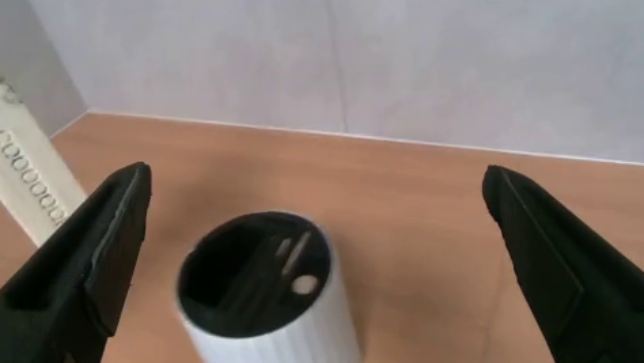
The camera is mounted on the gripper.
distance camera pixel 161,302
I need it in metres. Roughly 0.624 m from the viewpoint.
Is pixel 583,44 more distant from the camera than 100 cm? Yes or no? no
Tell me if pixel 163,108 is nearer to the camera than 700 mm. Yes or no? no
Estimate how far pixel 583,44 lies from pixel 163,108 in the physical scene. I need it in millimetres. ~842 mm
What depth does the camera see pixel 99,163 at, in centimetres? It's roughly 100.5 cm from the lens.
